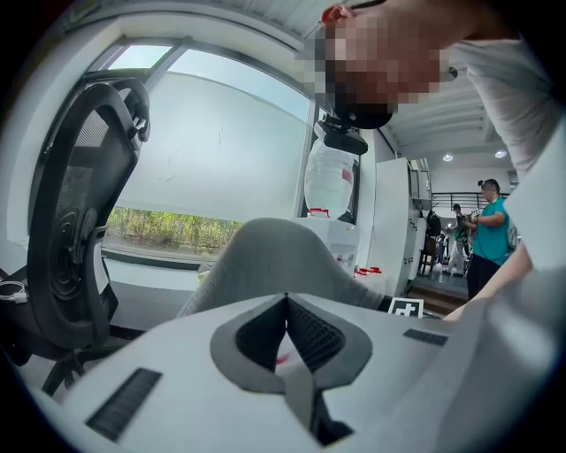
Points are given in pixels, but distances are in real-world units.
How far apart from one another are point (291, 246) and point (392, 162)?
1845 mm

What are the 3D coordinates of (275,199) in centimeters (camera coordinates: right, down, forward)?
(-6.3, -24.7, 117.5)

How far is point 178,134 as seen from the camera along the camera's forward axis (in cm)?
72.6

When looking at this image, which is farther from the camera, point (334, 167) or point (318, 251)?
point (334, 167)

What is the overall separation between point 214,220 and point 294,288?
0.862 meters

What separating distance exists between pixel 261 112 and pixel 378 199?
64.20 inches

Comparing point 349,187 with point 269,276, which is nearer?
point 269,276

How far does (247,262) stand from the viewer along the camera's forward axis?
0.273m

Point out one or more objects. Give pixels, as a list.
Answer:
- black mesh office chair (74, 220)

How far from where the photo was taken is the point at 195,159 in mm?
821

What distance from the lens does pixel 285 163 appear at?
1195mm

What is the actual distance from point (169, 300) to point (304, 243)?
2.563 feet

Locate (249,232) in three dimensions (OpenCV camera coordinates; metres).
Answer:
(-0.075, 0.012, 0.301)

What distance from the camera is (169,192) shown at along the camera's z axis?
75.6 centimetres

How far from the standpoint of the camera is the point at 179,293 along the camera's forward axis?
567mm

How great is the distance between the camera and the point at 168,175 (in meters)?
0.740

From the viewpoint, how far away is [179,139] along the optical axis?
29.15 inches

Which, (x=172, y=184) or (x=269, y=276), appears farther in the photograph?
(x=172, y=184)
